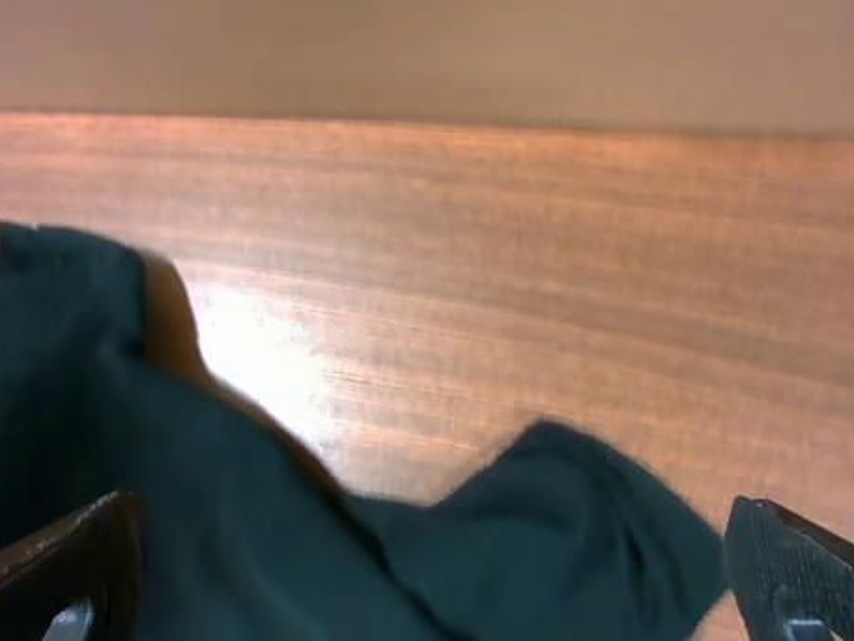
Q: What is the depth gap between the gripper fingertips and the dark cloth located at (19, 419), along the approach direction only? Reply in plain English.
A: In the pointing direction, the distance still to close between the jaws and the dark cloth located at (19, 419) is 20 cm.
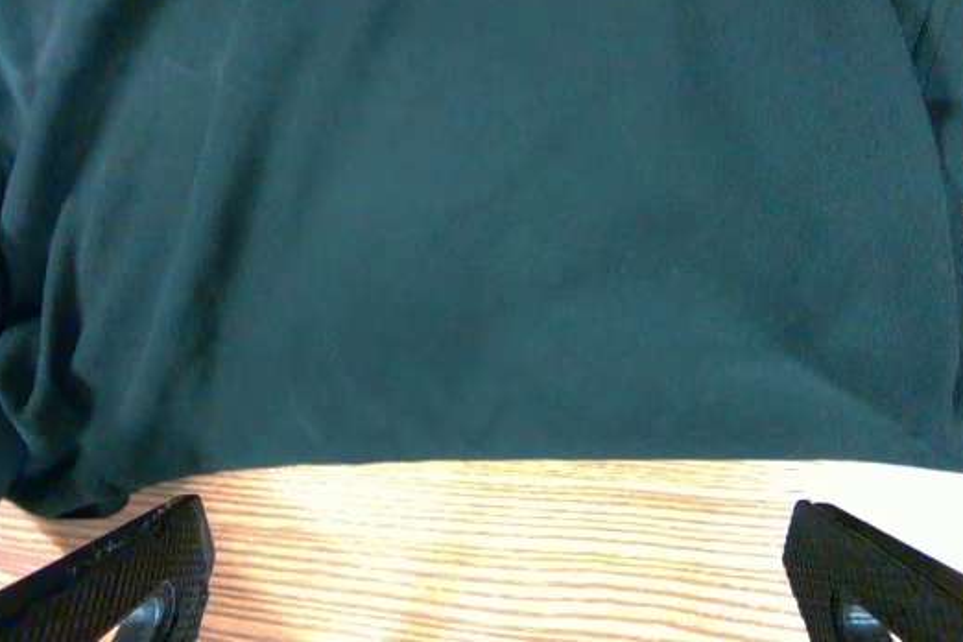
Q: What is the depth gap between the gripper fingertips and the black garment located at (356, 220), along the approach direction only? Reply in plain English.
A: In the pointing direction, the distance still to close between the jaws and the black garment located at (356, 220) is 17 cm.
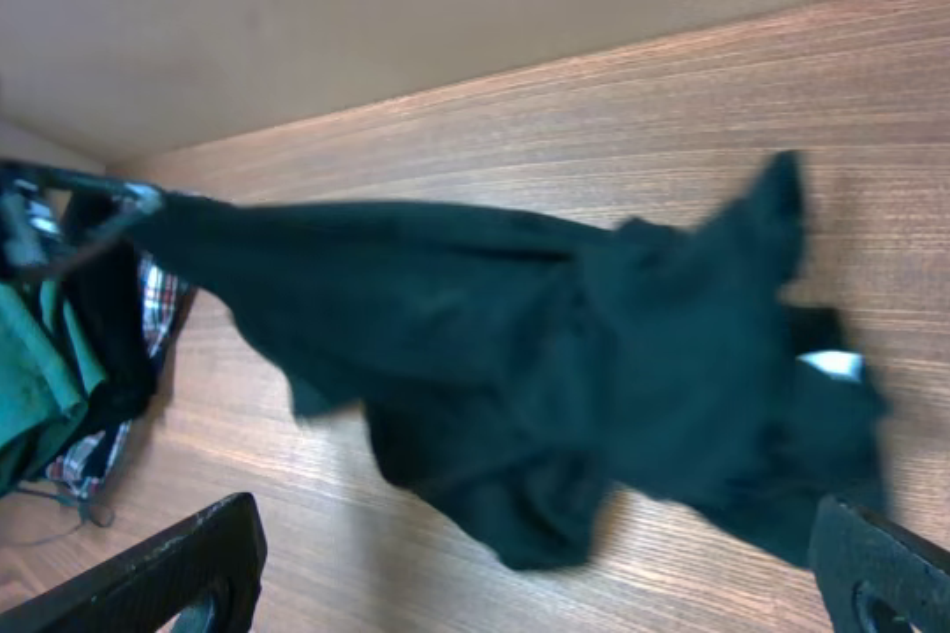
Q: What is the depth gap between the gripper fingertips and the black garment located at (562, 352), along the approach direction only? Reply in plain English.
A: In the pointing direction, the distance still to close between the jaws and the black garment located at (562, 352) is 25 cm.
